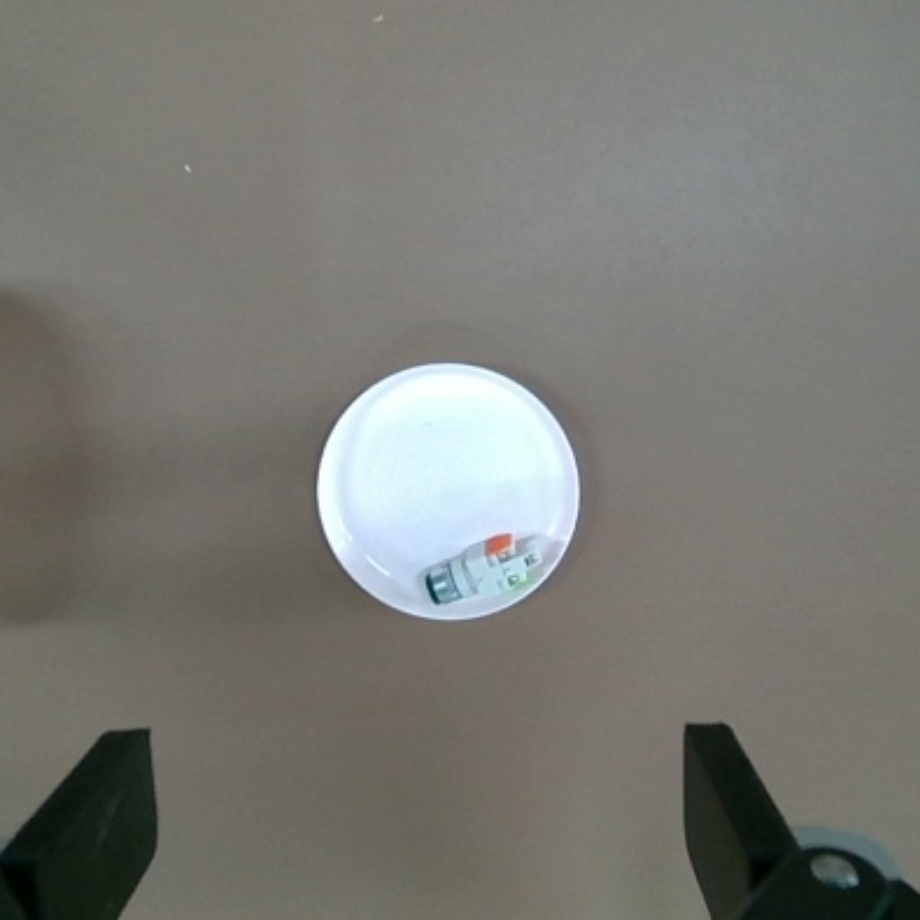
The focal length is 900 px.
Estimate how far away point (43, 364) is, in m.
0.652
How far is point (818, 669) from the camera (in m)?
0.662
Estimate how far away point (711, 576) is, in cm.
65.6
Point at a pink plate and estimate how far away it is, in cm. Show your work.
Location: (429, 462)
Endpoints: (317, 492), (578, 492)
Size in the image = 578 − 317 = 261 px
Physical size ≈ 18.6 cm
Distance from the camera = focal length × physical size ÷ size in the image = 900 × 18.6 ÷ 261 = 64.1 cm
